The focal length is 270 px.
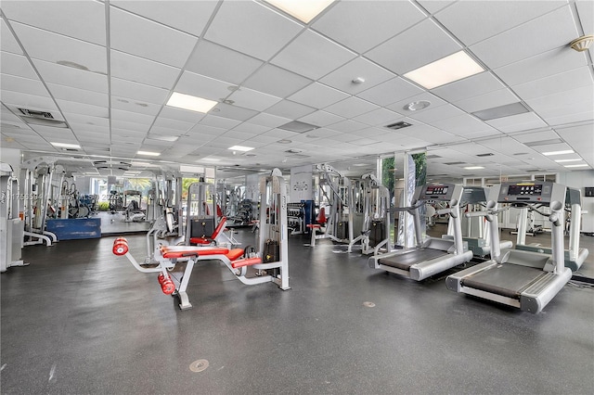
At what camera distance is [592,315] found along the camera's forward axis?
124 inches

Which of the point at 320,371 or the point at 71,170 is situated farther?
the point at 71,170

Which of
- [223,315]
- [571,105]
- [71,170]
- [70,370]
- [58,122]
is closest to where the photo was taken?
[70,370]

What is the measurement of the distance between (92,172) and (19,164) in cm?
977

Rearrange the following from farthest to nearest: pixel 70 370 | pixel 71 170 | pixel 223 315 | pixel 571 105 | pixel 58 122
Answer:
pixel 71 170 > pixel 58 122 > pixel 571 105 > pixel 223 315 > pixel 70 370

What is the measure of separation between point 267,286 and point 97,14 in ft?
11.5

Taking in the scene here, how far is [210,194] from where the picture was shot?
25.6 ft

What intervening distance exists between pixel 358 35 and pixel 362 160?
260 inches

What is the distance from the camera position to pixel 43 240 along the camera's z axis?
7.22 meters

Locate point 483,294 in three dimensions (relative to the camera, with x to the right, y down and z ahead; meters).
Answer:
(2.29, 1.19, 3.35)

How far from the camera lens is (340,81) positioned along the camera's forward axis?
10.7ft

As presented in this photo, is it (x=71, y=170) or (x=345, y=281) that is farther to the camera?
(x=71, y=170)

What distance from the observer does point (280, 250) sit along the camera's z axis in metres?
3.97

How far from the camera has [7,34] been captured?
7.70ft

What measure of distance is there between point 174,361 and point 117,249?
130cm

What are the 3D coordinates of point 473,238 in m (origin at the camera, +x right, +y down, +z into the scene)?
(3.60, 0.84, 5.54)

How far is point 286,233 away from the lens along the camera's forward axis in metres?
4.02

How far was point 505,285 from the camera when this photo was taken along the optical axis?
10.9 ft

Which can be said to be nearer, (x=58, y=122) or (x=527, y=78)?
(x=527, y=78)

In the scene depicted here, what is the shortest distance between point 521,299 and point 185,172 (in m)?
10.6

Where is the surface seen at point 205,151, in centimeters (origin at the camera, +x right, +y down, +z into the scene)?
(-270, -135, 801)

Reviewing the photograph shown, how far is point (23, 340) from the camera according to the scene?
243 cm

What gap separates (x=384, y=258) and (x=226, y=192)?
1011 cm
